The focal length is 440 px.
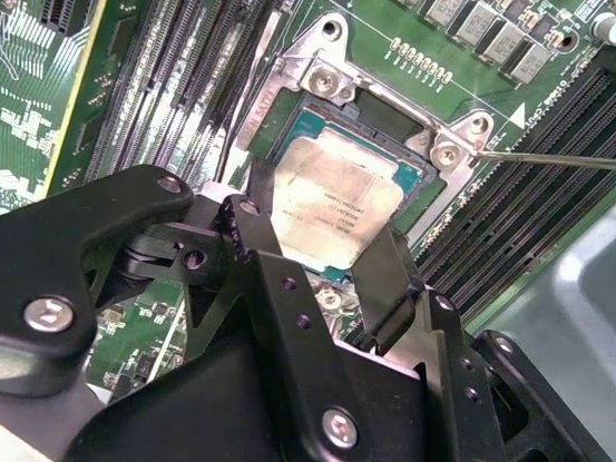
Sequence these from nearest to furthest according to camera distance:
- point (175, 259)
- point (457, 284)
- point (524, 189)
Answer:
point (175, 259) < point (524, 189) < point (457, 284)

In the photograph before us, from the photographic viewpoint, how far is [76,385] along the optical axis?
0.207ft

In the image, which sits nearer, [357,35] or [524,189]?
[357,35]

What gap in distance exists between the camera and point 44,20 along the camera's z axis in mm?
117

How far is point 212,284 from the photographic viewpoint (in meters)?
0.111

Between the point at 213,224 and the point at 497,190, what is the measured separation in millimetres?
100

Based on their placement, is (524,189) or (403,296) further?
(524,189)

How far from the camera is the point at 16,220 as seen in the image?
7.3 cm

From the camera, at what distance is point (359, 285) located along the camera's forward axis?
0.507ft

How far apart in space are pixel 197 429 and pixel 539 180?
0.139 m

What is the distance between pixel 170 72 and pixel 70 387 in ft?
0.330

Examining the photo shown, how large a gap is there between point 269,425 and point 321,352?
0.048 ft

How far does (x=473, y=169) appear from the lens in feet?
0.503

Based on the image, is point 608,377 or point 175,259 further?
point 608,377

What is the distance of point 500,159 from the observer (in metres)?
0.139

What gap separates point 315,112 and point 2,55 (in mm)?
97

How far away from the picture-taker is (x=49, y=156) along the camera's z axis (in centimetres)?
14.8

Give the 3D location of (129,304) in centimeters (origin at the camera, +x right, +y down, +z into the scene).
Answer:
(-7.5, 3.1, 18.3)

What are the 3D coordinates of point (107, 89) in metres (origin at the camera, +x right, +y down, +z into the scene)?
(-0.058, -0.041, 0.126)

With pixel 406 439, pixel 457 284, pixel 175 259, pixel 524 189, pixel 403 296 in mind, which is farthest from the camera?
pixel 457 284

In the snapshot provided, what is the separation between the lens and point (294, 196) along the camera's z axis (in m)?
0.149

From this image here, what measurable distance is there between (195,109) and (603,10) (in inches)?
4.86

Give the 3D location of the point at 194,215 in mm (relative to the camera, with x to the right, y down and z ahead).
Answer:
(-30, -4, 115)
